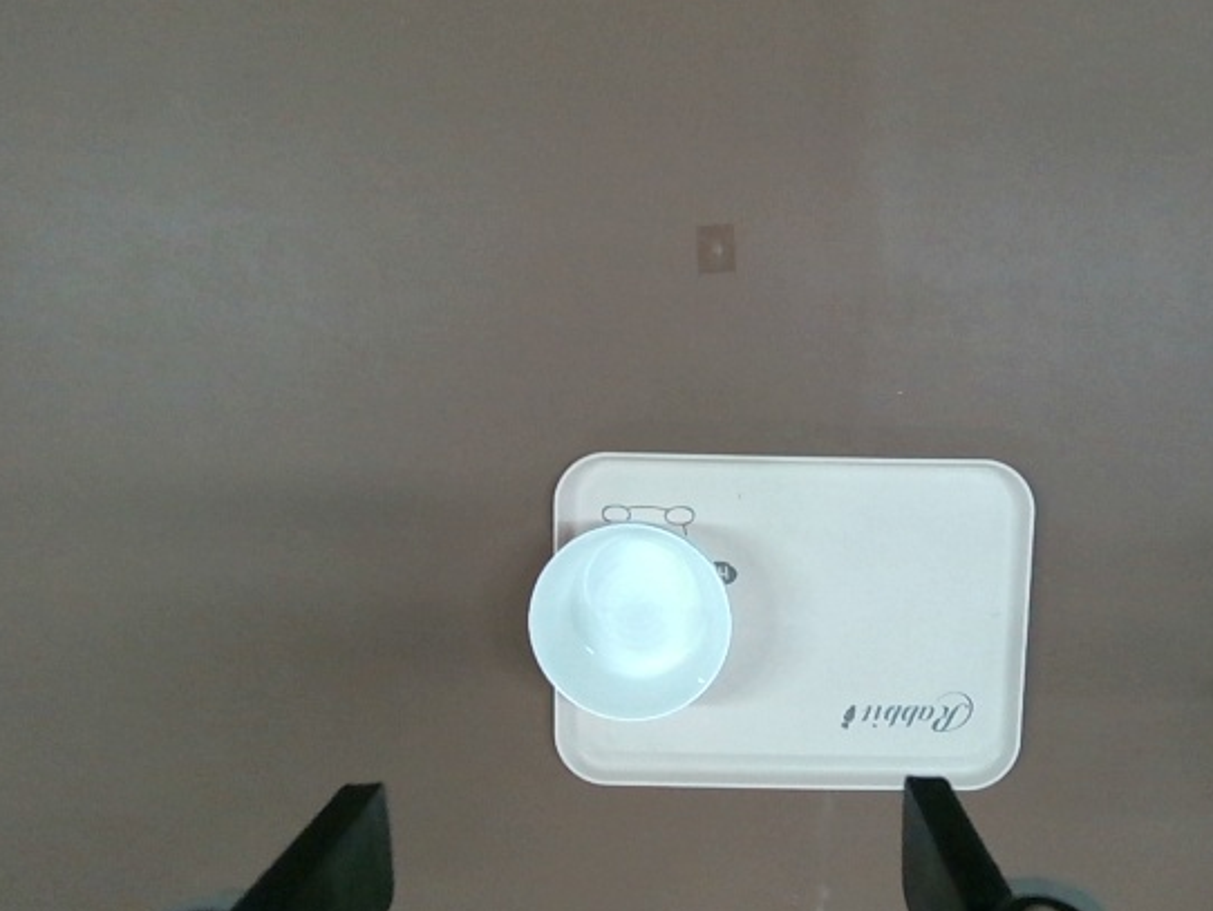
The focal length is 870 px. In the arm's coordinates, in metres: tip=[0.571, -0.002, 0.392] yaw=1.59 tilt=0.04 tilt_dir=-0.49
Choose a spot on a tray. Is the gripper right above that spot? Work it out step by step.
Tray: at (873, 571)
Where the gripper would land: (700, 491)
Error right in the picture ≈ 0.110 m
Error up in the picture ≈ -0.055 m
Picture right, in the arm's axes = (cos(yaw), sin(yaw)) = (cos(1.59), sin(1.59)) = (-0.019, 1.000)
Picture up, in the arm's axes = (-sin(yaw), cos(yaw)) = (-1.000, -0.019)
Move = error right × picture right + error up × picture up = 0.110 × (-0.019, 1.000) + (-0.055) × (-1.000, -0.019) = (0.053, 0.111) m
Goal = tip + move = (0.571, -0.002) + (0.053, 0.111) = (0.624, 0.109) m
Length of the move = √(0.053² + 0.111²) = 0.123 m
Lined up (within 0.02 m)? 0.123 ≥ 0.02, so no
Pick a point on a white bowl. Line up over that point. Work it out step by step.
White bowl: at (632, 621)
Where the gripper would land: (700, 491)
Error right in the picture ≈ -0.046 m
Error up in the picture ≈ -0.080 m
Picture right, in the arm's axes = (cos(yaw), sin(yaw)) = (cos(1.59), sin(1.59)) = (-0.019, 1.000)
Picture up, in the arm's axes = (-sin(yaw), cos(yaw)) = (-1.000, -0.019)
Move = error right × picture right + error up × picture up = -0.046 × (-0.019, 1.000) + (-0.080) × (-1.000, -0.019) = (0.081, -0.044) m
Goal = tip + move = (0.571, -0.002) + (0.081, -0.044) = (0.652, -0.046) m
Length of the move = √(0.081² + (-0.044)²) = 0.092 m
Lined up to begin with (within 0.02 m)? 0.092 ≥ 0.02, so no
